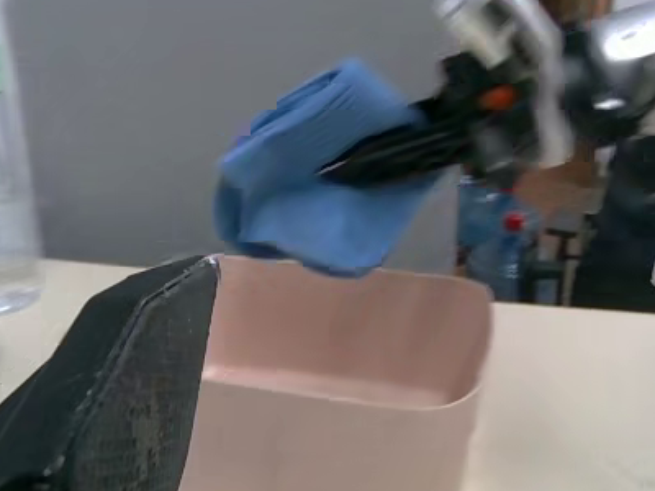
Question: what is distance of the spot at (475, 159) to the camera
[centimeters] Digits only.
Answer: 31.5

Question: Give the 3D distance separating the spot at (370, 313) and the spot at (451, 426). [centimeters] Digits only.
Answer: 16.1

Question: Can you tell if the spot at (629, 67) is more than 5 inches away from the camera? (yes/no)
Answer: Yes

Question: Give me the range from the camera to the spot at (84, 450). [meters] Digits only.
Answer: 0.062

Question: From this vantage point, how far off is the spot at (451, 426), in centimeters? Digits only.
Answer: 30.5

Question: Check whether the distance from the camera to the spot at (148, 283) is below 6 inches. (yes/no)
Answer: Yes

